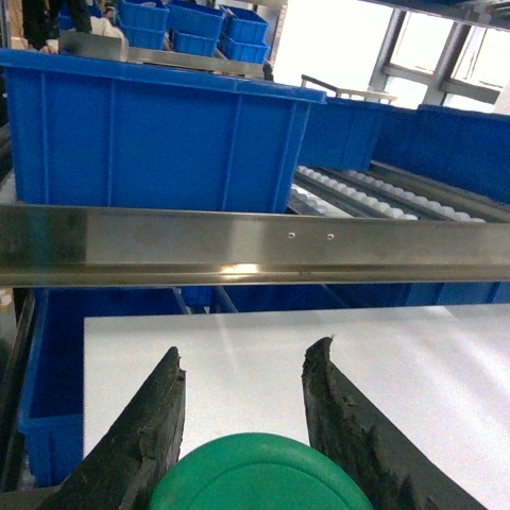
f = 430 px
real length of the large blue container seen at (109, 133)? Report lengths in cm. Roughly is fine. Say it as you would aloud.

Thirty-two centimetres

Quick check: width of the large blue container seen at (109, 133)? Report lengths in cm. Roughly is fine. Say it as you would aloud.

Fifteen centimetres

